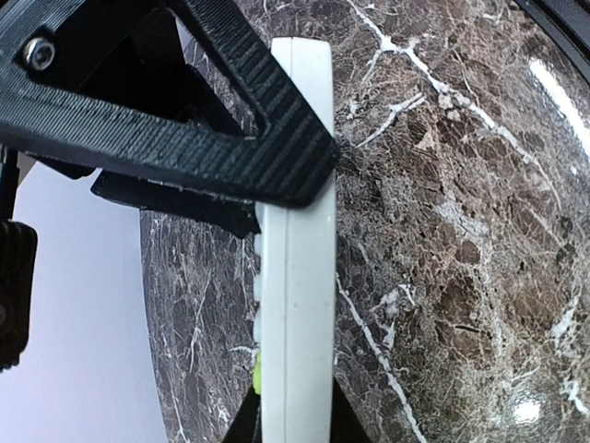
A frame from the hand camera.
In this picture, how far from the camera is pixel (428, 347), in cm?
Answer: It's roughly 19.0 centimetres from the lens.
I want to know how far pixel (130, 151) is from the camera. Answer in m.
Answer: It's about 0.050 metres away.
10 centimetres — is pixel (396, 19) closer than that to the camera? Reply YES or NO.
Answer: NO.
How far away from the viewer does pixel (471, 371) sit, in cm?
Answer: Depth: 16.5 centimetres.
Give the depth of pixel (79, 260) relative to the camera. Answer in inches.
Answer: It's 21.5 inches away.
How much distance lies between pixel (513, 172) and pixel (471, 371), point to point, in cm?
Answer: Looks like 13.0 centimetres.
